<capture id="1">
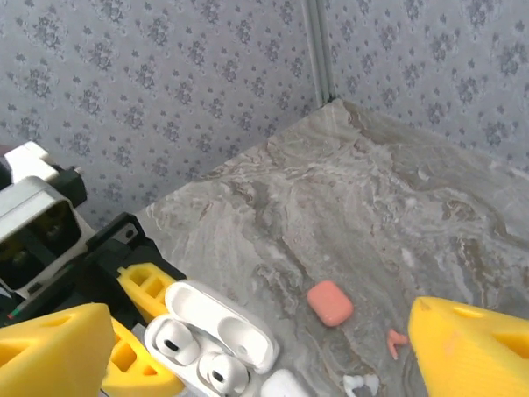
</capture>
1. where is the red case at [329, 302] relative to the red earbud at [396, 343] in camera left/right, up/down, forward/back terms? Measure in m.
left: 0.069, up: 0.033, forward: 0.044
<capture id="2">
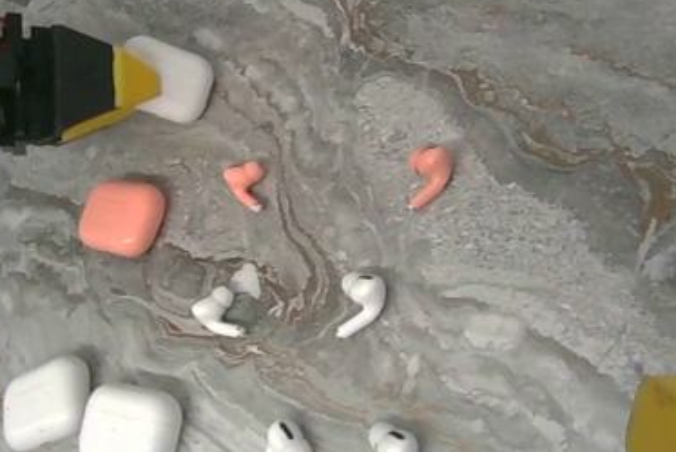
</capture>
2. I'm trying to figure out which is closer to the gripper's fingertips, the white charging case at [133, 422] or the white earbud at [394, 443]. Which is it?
white earbud
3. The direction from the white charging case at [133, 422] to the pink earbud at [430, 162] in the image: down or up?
up
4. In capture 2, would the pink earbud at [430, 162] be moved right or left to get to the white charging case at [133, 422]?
left
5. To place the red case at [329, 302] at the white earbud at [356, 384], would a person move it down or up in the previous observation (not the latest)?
down
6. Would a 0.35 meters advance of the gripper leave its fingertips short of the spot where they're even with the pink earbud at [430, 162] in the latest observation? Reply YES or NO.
NO
